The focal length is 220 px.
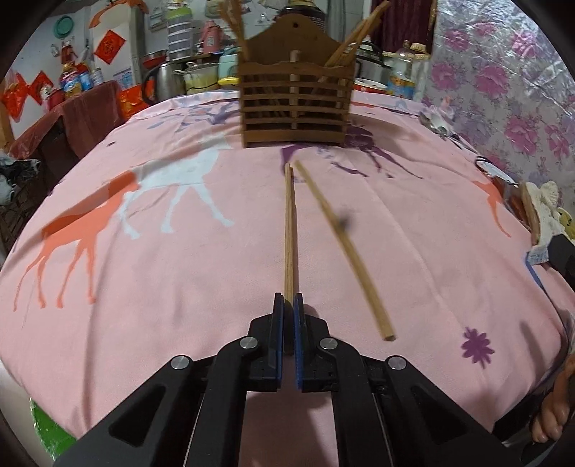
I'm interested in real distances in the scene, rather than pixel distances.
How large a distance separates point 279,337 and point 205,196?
0.525ft

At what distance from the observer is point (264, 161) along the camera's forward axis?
239mm

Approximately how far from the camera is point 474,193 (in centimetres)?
22.5

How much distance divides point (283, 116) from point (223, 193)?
0.135m

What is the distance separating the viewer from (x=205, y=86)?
69.7cm

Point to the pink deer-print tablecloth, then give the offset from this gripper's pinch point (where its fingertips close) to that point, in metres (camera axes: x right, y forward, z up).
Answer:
(144,273), offset (-0.105, 0.005, 0.014)

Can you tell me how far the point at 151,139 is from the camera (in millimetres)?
312

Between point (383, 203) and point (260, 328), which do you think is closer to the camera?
point (260, 328)

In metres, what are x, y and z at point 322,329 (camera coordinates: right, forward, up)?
(0.015, 0.089, -0.036)

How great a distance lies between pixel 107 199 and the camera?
19.6 cm

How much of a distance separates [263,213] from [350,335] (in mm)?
116

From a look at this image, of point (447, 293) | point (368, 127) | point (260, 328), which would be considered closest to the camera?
point (260, 328)

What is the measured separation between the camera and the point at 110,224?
0.168 m

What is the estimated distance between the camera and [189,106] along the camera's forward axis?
460 millimetres

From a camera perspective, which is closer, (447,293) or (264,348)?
(264,348)

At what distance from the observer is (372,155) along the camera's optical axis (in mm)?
263

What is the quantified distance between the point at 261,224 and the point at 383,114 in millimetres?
485

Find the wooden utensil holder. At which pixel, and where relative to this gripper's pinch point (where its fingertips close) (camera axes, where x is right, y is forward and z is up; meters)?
(294,103), offset (0.008, 0.104, 0.209)

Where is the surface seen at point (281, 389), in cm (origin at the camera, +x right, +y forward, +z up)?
(-0.3, 9.5, -7.3)
